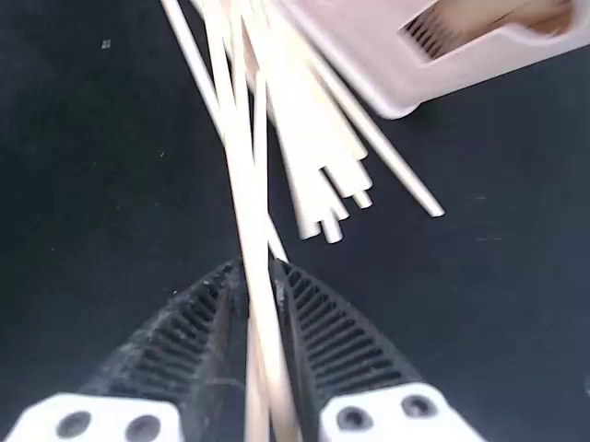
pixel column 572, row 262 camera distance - 29.9 centimeters
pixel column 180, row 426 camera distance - 7.4 centimeters
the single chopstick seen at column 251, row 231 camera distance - 12.2 centimeters
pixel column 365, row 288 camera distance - 25.2 centimeters
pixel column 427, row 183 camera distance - 26.4 centimeters
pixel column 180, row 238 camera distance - 22.0 centimeters
